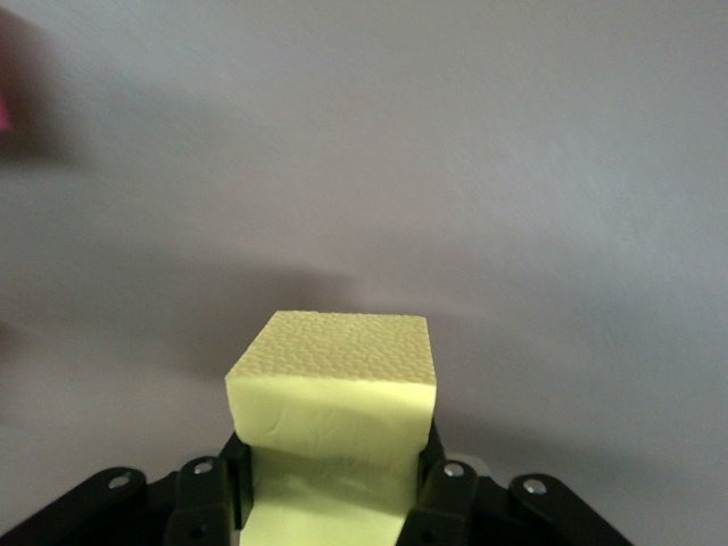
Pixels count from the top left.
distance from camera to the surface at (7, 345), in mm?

235mm

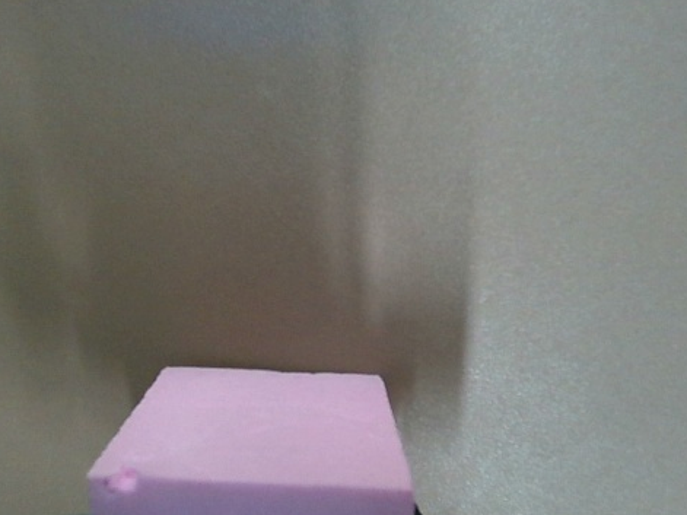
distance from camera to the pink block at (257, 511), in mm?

106mm

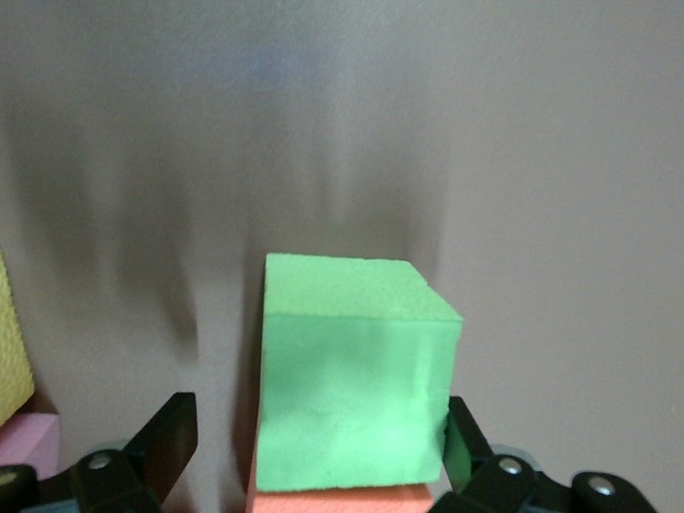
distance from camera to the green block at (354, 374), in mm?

123mm

